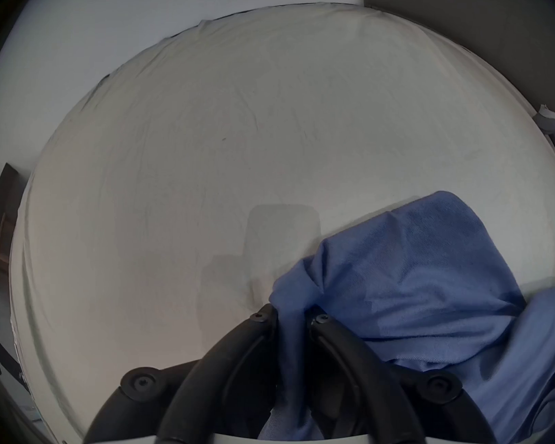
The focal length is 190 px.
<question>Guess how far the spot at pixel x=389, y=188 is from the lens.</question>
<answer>11.7 centimetres</answer>
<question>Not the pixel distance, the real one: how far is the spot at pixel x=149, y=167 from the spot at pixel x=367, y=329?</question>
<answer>22.3 centimetres</answer>
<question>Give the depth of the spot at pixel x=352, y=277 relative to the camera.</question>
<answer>10.2 centimetres</answer>
